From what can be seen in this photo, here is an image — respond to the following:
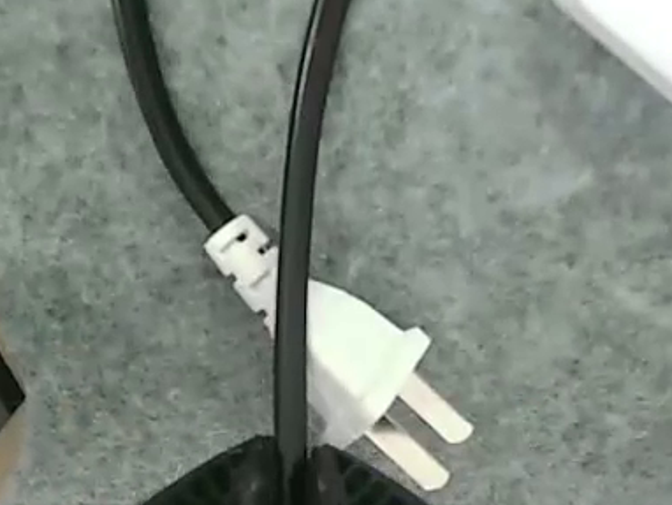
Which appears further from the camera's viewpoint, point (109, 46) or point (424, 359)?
point (424, 359)

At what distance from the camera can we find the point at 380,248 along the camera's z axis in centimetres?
14.2

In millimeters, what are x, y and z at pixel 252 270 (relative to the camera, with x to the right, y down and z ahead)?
(-14, 3, 132)

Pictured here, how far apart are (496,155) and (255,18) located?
0.149 feet

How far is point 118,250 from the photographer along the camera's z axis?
14.0cm

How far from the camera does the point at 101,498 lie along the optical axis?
159 millimetres

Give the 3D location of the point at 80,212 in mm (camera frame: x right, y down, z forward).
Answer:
(-44, -7, 136)

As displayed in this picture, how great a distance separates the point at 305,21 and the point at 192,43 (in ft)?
0.059

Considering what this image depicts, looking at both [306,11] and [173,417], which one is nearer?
[306,11]

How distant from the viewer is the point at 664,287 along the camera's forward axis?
5.87 inches

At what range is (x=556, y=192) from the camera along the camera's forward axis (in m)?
0.140

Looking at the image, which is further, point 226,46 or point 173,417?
point 173,417

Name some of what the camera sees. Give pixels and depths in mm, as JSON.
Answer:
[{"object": "white two-prong plug", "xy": [354, 368], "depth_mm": 135}]

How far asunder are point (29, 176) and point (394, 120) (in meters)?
0.062

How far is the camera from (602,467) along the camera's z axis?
0.165 meters

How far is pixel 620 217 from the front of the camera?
0.143 m

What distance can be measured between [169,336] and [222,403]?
1.8cm

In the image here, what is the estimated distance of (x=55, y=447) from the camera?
0.508ft
